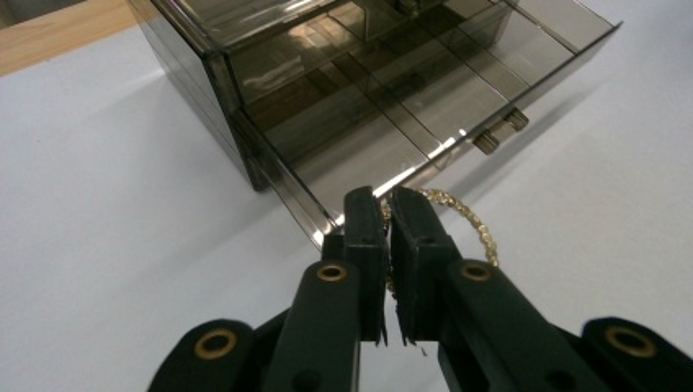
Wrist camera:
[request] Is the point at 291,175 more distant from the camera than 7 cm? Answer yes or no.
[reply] Yes.
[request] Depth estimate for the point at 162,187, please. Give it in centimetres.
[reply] About 22.3 cm.
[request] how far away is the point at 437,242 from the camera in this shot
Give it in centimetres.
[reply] Roughly 7.8 cm from the viewpoint.
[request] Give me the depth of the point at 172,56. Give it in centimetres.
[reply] Somewhere near 18.9 cm.
